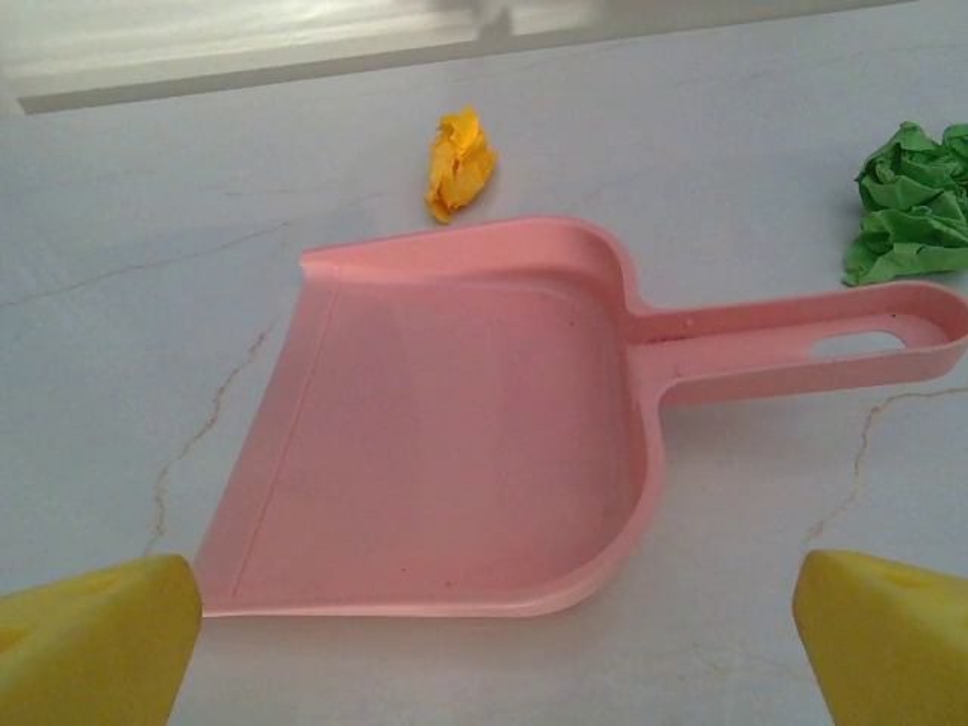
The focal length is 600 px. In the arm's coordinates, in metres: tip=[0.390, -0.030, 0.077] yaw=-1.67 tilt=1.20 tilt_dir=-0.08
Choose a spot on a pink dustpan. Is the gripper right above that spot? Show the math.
Pink dustpan: at (454, 424)
Spot straight below the gripper: (510, 691)
Error right in the image ≈ -0.016 m
Error up in the image ≈ 0.077 m
Image right, in the arm's axes = (cos(yaw), sin(yaw)) = (cos(-1.67), sin(-1.67)) = (-0.099, -0.995)
Image up, in the arm's axes = (-sin(yaw), cos(yaw)) = (0.995, -0.099)
Move = error right * image right + error up * image up = -0.016 * (-0.099, -0.995) + 0.077 * (0.995, -0.099) = (0.078, 0.008) m
New position = tip + move = (0.390, -0.030) + (0.078, 0.008) = (0.468, -0.022) m
Distance to move = sqrt(0.078^2 + 0.008^2) = 0.078 m
Lined up (within 0.02 m)? 0.078 >= 0.02, so no
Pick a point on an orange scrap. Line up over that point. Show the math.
Orange scrap: at (459, 164)
Spot straight below the gripper: (510, 691)
Error right in the image ≈ -0.015 m
Error up in the image ≈ 0.205 m
Image right, in the arm's axes = (cos(yaw), sin(yaw)) = (cos(-1.67), sin(-1.67)) = (-0.099, -0.995)
Image up, in the arm's axes = (-sin(yaw), cos(yaw)) = (0.995, -0.099)
Move = error right * image right + error up * image up = -0.015 * (-0.099, -0.995) + 0.205 * (0.995, -0.099) = (0.205, -0.005) m
New position = tip + move = (0.390, -0.030) + (0.205, -0.005) = (0.595, -0.035) m
Distance to move = sqrt(0.205^2 + (-0.005)^2) = 0.205 m
Lined up before the move (within 0.02 m)? 0.205 >= 0.02, so no
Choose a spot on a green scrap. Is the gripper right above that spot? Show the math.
Green scrap: at (912, 201)
Spot straight below the gripper: (510, 691)
Error right in the image ≈ 0.153 m
Error up in the image ≈ 0.150 m
Image right, in the arm's axes = (cos(yaw), sin(yaw)) = (cos(-1.67), sin(-1.67)) = (-0.099, -0.995)
Image up, in the arm's axes = (-sin(yaw), cos(yaw)) = (0.995, -0.099)
Move = error right * image right + error up * image up = 0.153 * (-0.099, -0.995) + 0.150 * (0.995, -0.099) = (0.134, -0.167) m
New position = tip + move = (0.390, -0.030) + (0.134, -0.167) = (0.524, -0.197) m
Distance to move = sqrt(0.134^2 + (-0.167)^2) = 0.214 m
Lined up (within 0.02 m)? 0.214 >= 0.02, so no
